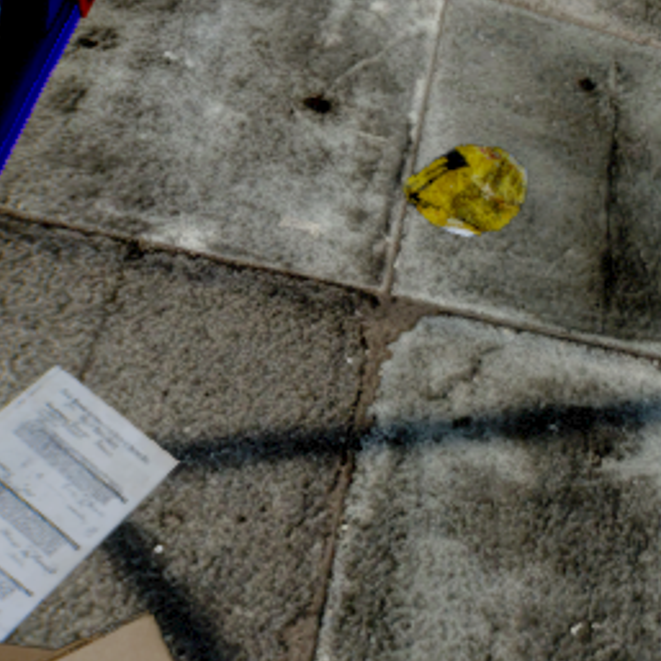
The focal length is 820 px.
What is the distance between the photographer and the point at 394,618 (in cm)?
289

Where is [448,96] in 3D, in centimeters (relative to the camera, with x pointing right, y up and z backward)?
(58, 113, -390)

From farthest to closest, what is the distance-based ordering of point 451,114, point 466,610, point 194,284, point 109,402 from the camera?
point 451,114 → point 194,284 → point 109,402 → point 466,610

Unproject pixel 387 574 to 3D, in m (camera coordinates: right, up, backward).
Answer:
(0.22, -0.85, -2.95)

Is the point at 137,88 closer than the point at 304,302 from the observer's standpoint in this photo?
No

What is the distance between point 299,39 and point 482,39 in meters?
0.91

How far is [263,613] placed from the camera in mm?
2880

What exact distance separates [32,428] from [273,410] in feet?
2.59

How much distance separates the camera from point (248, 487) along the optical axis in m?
3.05

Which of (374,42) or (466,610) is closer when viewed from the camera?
(466,610)

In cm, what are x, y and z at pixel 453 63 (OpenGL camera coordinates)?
(62, 133, -399)

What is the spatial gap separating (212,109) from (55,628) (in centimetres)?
211

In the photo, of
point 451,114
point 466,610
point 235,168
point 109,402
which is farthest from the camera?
point 451,114

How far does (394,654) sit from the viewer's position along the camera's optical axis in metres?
2.84

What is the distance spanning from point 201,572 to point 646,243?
2343 mm

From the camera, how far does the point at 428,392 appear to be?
3.25 meters

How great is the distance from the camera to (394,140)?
12.3ft

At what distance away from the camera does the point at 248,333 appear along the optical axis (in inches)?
130

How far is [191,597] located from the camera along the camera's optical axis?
9.48ft

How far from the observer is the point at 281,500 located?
3040 millimetres

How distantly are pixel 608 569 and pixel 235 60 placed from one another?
8.93 ft

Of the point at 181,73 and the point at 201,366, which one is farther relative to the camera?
the point at 181,73

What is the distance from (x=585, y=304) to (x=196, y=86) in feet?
6.42
